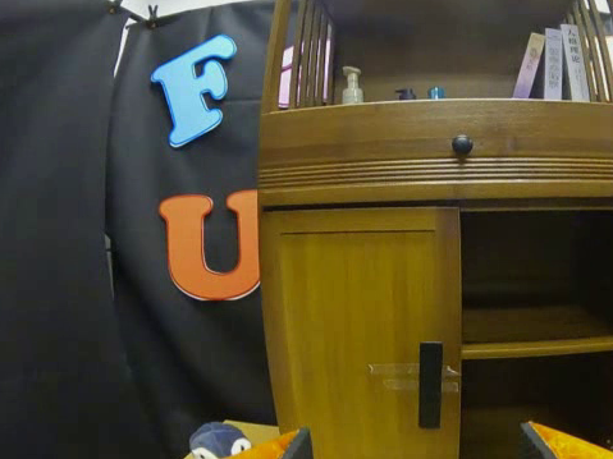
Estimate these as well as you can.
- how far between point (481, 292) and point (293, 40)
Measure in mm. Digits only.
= 661
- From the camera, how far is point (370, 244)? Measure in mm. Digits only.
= 503
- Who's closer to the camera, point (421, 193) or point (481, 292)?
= point (421, 193)
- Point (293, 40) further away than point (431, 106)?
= Yes
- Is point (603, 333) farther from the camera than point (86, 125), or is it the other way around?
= point (86, 125)
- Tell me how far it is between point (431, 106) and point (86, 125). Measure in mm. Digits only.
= 899
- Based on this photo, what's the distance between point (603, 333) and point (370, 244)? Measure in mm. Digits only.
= 369
